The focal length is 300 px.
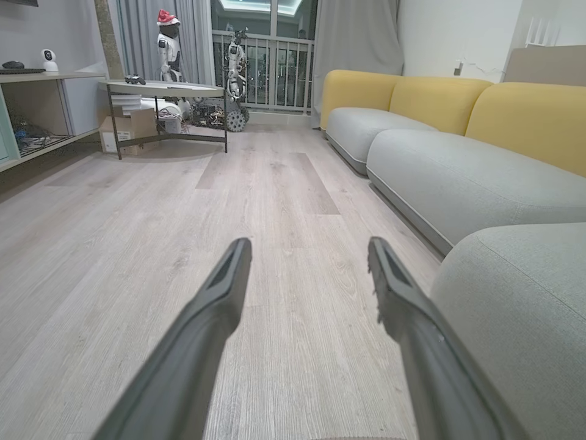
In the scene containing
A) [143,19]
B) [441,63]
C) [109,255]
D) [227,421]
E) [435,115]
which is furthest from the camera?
[143,19]

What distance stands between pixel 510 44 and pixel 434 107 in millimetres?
584

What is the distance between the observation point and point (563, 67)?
136.9 centimetres

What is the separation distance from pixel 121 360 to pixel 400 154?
130.4cm

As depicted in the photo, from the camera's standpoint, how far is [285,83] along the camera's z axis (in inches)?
145.75

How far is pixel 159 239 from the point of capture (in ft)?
3.788

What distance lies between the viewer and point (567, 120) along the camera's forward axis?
110.3 centimetres

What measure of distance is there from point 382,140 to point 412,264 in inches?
32.78

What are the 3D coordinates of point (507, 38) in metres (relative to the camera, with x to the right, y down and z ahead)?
(1.393, -1.186, 1.750)

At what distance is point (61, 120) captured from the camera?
1.716 m

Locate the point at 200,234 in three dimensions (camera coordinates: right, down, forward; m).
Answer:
(-0.363, 0.055, 1.207)

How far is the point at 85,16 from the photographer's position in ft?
7.583

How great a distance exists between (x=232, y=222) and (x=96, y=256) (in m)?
0.492

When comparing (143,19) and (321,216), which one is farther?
(143,19)

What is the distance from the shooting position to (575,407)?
1.133 feet

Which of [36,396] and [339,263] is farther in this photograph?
[339,263]

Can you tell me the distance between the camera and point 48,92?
1.646 meters

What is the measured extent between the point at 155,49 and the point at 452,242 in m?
3.362

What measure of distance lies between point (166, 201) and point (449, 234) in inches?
49.19

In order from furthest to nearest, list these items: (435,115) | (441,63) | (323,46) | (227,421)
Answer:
1. (323,46)
2. (441,63)
3. (435,115)
4. (227,421)

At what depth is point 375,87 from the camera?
2691 millimetres

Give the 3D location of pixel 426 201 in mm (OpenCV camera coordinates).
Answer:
(532, -75, 1147)

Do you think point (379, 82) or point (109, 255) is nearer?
point (109, 255)
